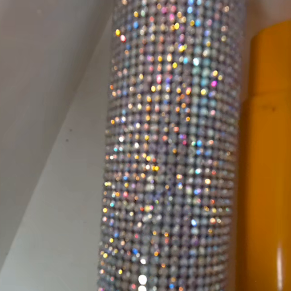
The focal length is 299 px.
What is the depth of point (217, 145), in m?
0.071
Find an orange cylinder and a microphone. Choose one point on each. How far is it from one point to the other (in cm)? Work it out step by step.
Orange cylinder: pixel (290, 197), depth ≈ 8.3 cm
Microphone: pixel (170, 153), depth ≈ 6.7 cm
Offset across the image ≈ 3.6 cm
Depth offset = 8.3 - 6.7 = 1.6 cm
Straight-line distance = sqrt(offset across the image^2 + depth offset^2) = sqrt(3.6^2 + 1.6^2) = 3.9 cm
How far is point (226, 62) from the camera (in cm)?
7.1
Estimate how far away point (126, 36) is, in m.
0.069
